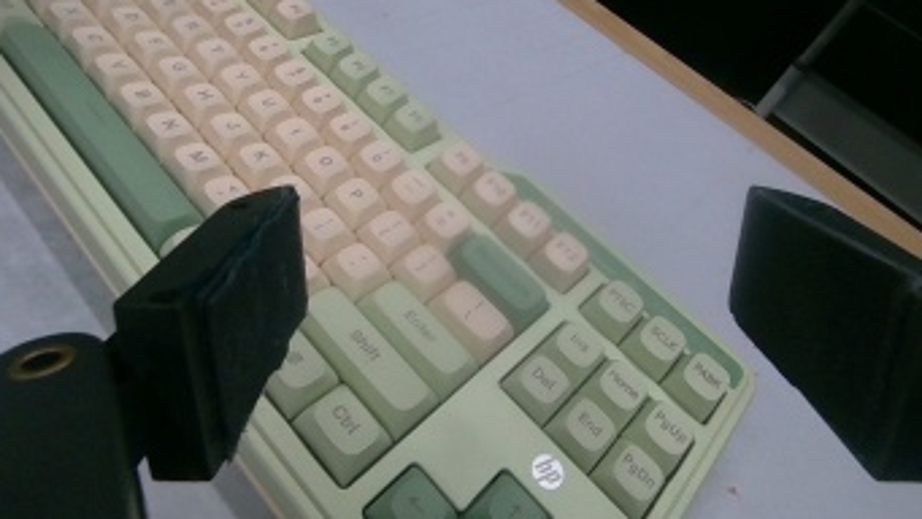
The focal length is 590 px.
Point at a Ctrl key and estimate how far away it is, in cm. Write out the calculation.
Pixel: (339, 428)
Edge pixels: (317, 401), (367, 465)
Apparent size = sqrt((367 - 317)**2 + (465 - 401)**2) = 81 px
Physical size ~ 2.2 cm
Distance = focal length * physical size / apparent size = 590 * 2.2 / 81 = 16.0 cm
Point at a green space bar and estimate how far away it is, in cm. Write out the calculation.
Pixel: (152, 201)
Edge pixels: (74, 148), (116, 114)
Apparent size = sqrt((116 - 74)**2 + (148 - 114)**2) = 54 px
Physical size ~ 1.8 cm
Distance = focal length * physical size / apparent size = 590 * 1.8 / 54 = 19.7 cm
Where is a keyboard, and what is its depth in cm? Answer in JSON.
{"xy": [504, 390], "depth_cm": 18.8}
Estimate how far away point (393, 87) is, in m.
0.256
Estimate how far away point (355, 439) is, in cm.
15.8
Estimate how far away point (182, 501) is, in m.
0.159
